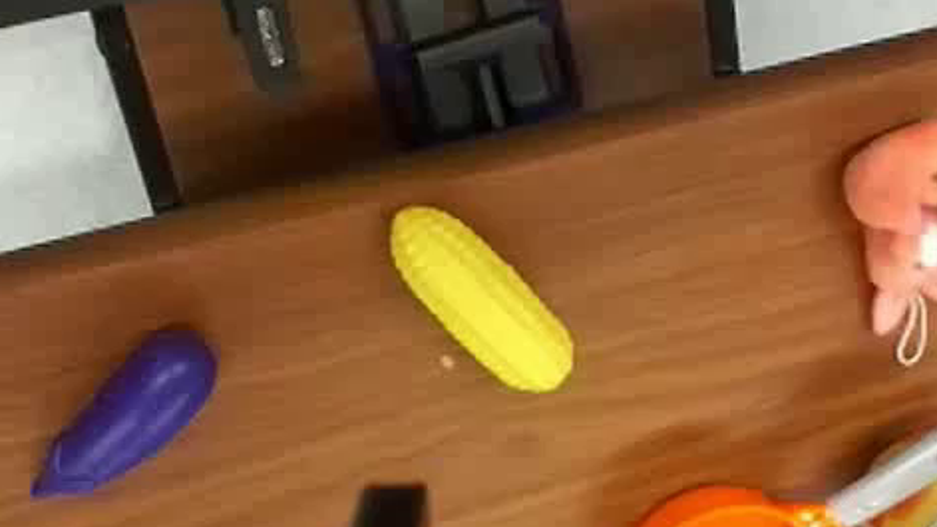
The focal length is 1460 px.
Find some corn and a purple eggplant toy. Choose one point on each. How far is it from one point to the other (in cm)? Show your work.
Corn: pixel (460, 275), depth ≈ 50.9 cm
Purple eggplant toy: pixel (142, 410), depth ≈ 52.9 cm
Difference in the image plane ≈ 12.6 cm
Depth difference = 52.9 − 50.9 = 2.0 cm
Distance = √(difference in the image plane² + depth difference²) = √(12.6² + 2.0²) = 12.8 cm
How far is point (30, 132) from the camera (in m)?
1.20
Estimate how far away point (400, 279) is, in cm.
55.0
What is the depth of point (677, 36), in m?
0.88
